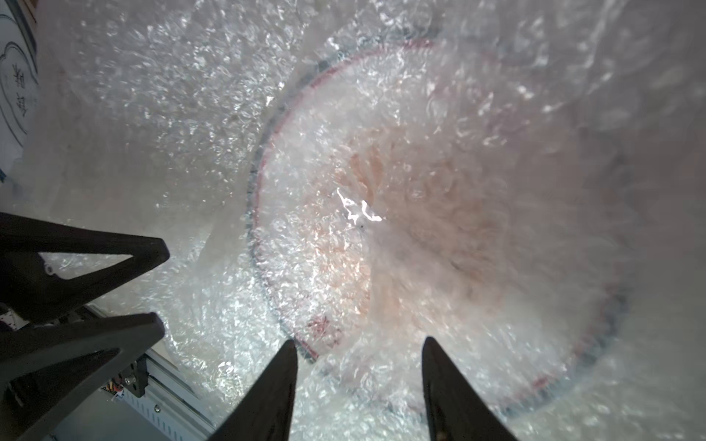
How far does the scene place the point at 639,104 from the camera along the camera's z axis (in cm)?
9.4

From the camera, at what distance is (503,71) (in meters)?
0.106

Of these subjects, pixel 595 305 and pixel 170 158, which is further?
pixel 170 158

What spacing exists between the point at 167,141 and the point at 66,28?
0.458 feet

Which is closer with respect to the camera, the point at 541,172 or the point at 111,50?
the point at 541,172

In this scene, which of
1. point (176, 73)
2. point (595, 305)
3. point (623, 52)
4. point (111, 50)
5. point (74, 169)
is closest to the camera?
point (623, 52)

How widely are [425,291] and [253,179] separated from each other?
0.418 feet

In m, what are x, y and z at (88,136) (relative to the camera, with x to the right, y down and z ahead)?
(-0.249, -0.071, 0.231)

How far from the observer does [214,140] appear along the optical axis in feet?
0.560

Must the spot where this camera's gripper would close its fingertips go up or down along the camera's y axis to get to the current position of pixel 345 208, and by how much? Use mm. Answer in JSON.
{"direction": "up", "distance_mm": 56}

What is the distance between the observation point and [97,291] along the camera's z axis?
0.149 meters

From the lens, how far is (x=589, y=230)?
0.355 ft

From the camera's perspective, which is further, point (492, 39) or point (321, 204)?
point (321, 204)

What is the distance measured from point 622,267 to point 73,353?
23.6 centimetres

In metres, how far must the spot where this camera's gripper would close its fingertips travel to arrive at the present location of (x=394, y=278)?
0.058

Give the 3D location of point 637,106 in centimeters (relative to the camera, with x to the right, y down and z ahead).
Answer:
(10.9, -4.0, 9.4)

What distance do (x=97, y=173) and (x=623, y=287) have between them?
1.298 feet

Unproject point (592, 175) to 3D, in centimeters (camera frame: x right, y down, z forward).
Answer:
(10.0, -1.7, 10.3)

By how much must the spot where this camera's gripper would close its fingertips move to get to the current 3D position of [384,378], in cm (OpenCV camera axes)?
(2.0, 4.9, 6.9)

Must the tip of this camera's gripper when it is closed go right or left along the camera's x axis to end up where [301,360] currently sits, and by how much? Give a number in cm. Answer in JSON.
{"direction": "left", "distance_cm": 4.0}

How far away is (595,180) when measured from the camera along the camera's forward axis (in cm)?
10.3

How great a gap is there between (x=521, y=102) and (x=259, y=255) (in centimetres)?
17.2

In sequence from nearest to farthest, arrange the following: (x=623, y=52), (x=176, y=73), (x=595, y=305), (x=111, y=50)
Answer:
(x=623, y=52) → (x=595, y=305) → (x=176, y=73) → (x=111, y=50)

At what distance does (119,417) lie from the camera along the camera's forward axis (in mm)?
363

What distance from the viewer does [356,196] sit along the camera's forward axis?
0.458ft

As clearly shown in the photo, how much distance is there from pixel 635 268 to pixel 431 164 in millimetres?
96

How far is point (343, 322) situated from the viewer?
0.166 metres
